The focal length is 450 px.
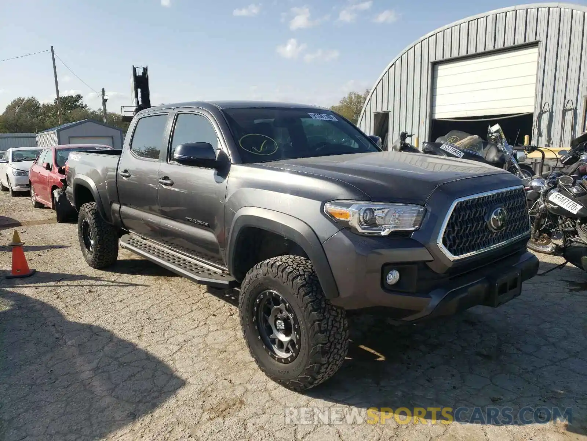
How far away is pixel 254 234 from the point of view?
10.9 ft

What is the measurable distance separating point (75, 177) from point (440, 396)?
5.15 m

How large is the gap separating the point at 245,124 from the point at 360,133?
1.31 m

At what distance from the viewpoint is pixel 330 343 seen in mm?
2738

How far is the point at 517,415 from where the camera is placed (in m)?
2.71

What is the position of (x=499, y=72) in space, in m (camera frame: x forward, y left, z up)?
(12.69, -5.77, 4.16)

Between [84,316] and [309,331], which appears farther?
[84,316]

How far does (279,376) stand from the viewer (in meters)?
3.01

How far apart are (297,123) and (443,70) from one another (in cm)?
1167

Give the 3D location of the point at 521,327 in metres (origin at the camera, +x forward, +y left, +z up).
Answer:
(3.90, -1.97, -0.92)

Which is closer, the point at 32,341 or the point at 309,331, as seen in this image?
the point at 309,331

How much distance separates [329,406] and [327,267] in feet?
3.05

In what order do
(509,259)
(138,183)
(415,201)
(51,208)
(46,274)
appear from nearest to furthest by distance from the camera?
(415,201), (509,259), (138,183), (46,274), (51,208)

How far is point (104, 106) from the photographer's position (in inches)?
2029

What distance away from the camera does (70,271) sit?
5895 mm

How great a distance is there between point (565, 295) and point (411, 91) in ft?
37.9

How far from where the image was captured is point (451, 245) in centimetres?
266

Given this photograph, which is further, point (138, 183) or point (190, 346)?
point (138, 183)

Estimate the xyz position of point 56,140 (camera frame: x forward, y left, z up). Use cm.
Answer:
(2969, 1558, 526)

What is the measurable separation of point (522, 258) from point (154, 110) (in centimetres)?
374

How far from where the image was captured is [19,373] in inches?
133

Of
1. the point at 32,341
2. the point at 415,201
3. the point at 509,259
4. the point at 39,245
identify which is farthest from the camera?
the point at 39,245

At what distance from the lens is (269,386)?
10.2ft
